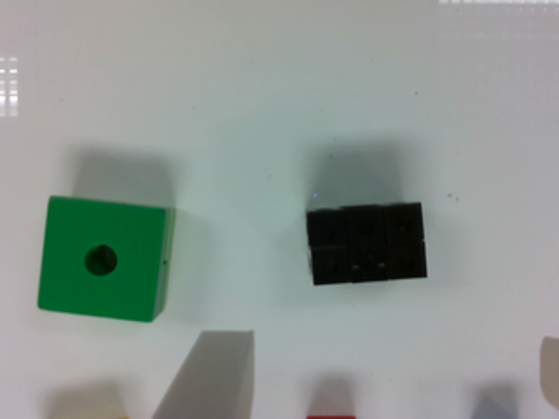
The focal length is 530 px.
(1) Give me the depth of the point at (282, 138).
1) 302 millimetres
2) 458 millimetres
Solution: 1
(2) What distance is the point at (177, 243) from the camera at?
1) 85 millimetres
2) 569 millimetres
3) 160 millimetres
4) 302 millimetres
Solution: 4
(3) What's the depth of the point at (165, 376) in this frame?
1) 143 millimetres
2) 637 millimetres
3) 1343 millimetres
4) 302 millimetres
Solution: 4
(4) dist the point at (177, 243) to the point at (311, 152)?
1) 92 millimetres
2) 46 millimetres
Solution: 1
(5) Estimate the camera's range to the point at (311, 152).
1) 301 millimetres
2) 657 millimetres
Solution: 1
(6) Depth of the point at (488, 109) from the viewer?
1) 300 millimetres
2) 138 millimetres
Solution: 1
(7) What's the z-distance of the point at (53, 271) from the camera?
1) 60 millimetres
2) 592 millimetres
3) 275 millimetres
4) 128 millimetres
Solution: 3
